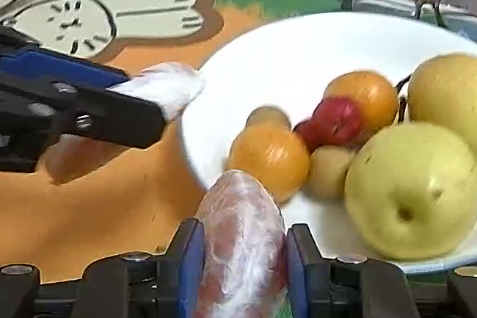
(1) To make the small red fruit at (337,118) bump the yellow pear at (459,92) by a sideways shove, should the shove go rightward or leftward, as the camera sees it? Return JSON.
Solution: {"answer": "rightward"}
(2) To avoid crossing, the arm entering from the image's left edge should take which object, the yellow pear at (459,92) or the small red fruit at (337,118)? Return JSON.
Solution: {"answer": "the small red fruit"}
